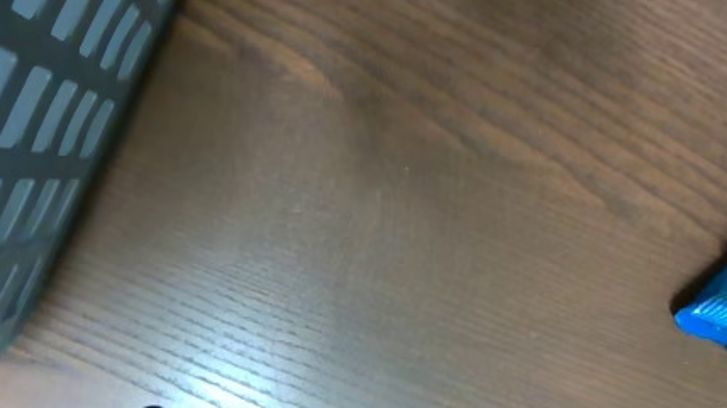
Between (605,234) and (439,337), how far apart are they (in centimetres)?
11.4

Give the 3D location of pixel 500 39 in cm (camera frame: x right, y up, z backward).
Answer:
(7.6, 9.0, -30.2)

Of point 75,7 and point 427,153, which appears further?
point 427,153

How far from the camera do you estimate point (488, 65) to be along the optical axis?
30.2 cm

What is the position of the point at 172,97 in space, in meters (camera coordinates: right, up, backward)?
(-0.094, 0.053, -0.293)

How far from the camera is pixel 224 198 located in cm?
29.4

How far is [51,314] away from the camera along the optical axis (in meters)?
0.290

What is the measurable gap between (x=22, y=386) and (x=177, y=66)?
177 millimetres

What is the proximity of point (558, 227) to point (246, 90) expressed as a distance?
184 mm

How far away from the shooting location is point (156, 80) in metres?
0.293

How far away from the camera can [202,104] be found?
294 millimetres

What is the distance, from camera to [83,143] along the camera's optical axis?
26.0 centimetres

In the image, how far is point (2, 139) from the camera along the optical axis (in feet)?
0.643

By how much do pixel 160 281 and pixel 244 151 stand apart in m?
0.079

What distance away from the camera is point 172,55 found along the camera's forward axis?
294 millimetres

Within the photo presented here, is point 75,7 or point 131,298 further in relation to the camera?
point 131,298

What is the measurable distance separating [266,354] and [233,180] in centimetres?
9.3

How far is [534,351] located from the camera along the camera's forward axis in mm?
303

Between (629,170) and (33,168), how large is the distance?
0.952 ft

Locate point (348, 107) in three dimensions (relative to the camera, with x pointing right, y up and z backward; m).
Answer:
(-0.007, 0.050, -0.298)

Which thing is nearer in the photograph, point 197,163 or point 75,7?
point 75,7
